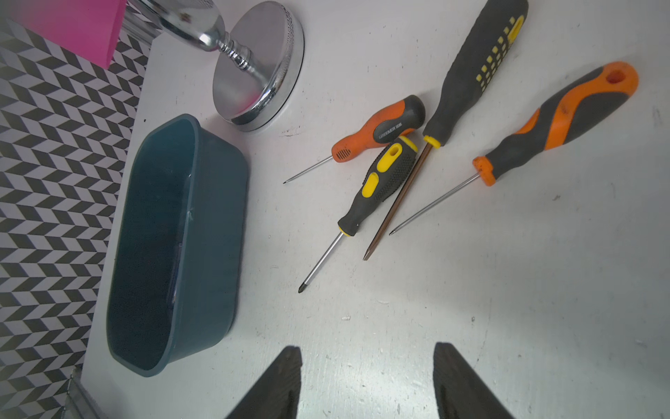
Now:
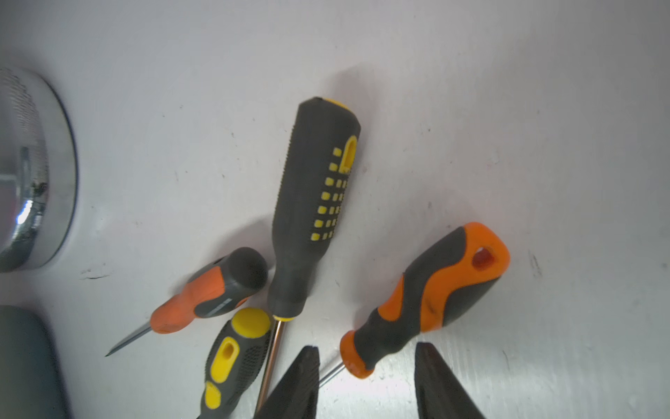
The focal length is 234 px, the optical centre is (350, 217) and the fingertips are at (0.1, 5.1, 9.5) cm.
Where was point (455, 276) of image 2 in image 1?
[589, 87]
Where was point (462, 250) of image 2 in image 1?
[598, 73]
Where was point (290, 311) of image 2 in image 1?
[442, 135]
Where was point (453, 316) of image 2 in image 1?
[577, 131]
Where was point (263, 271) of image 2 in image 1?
[423, 116]
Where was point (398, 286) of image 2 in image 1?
[534, 113]
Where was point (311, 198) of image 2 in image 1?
[486, 48]
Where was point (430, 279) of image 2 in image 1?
[567, 93]
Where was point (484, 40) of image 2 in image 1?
out of view
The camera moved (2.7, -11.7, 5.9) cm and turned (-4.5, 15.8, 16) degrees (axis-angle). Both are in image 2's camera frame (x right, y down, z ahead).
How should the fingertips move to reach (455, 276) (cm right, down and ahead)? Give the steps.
In image 1: (589, 87)
Lens distortion: small
With the camera's turn undone = (589, 87) rotated by (4.5, -15.8, -16) degrees = (455, 43)
Disparity in y = 43 - 276 = -233 px
Pixels from centre = 43 - 217 = -174 px
Depth = (focal length * move down - pixels from centre * move ahead) / disparity = (234 * (-11.7) - (-174) * 5.9) / (-233) = (-2737.8 - (-1026.6)) / (-233) = -1711.2 / (-233) = 7.3 cm
Right of the camera = (x - centre x) * depth / focal length = (455 - 350) * 7.3 / 234 = 3.3 cm
Down from the camera = (y - centre y) * depth / focal length = (276 - 217) * 7.3 / 234 = 1.8 cm
From the fingertips = (right, down, depth) - fingertips = (3.3, 1.8, 7.3) - (0.1, 5.1, 9.5) = (3.2, -3.3, -2.2) cm
Would closing now pinch that exact spot? no
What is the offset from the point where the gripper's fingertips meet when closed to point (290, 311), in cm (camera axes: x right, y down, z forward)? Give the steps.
In image 1: (442, 135)
Lens distortion: small
With the camera's turn undone = (442, 135) rotated by (4.5, -15.8, -16) degrees = (348, 106)
Disparity in y = 106 - 311 = -205 px
Pixels from centre = 106 - 217 = -111 px
Depth = (focal length * move down - pixels from centre * move ahead) / disparity = (234 * (-11.7) - (-111) * 5.9) / (-205) = (-2737.8 - (-654.9)) / (-205) = -2082.9 / (-205) = 10.2 cm
Right of the camera: about -2.6 cm
Down from the camera: about 3.8 cm
From the fingertips = (right, down, depth) - fingertips = (-2.6, 3.8, 10.2) - (0.1, 5.1, 9.5) = (-2.7, -1.3, 0.7) cm
Would closing now pinch that exact spot? maybe
